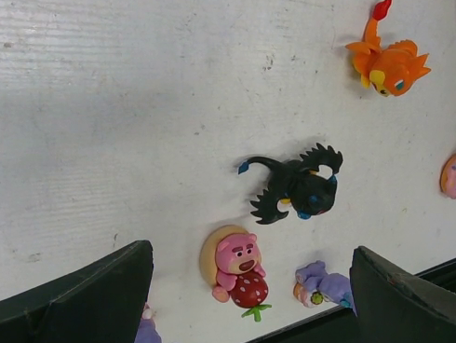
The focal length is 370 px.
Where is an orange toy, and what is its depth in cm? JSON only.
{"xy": [393, 68], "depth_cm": 30.3}
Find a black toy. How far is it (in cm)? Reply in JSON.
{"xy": [296, 185], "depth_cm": 30.2}
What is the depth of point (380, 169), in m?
0.41
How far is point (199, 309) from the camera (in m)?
0.33
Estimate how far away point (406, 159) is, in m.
0.43
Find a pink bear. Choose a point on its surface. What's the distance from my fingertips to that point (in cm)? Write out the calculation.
Where the fingertips would meet: pixel (250, 252), depth ≈ 14.9 cm
Pink bear: pixel (238, 256), depth ≈ 29.3 cm
Forward = object depth - fingertip depth = 29.3 - 14.9 = 14.4 cm
Right of the fingertips ≈ -1.4 cm
Down from the fingertips ≈ 2.0 cm
Distance = √(forward² + right² + down²) = √(14.4² + (-1.4)² + 2.0²) = 14.6 cm
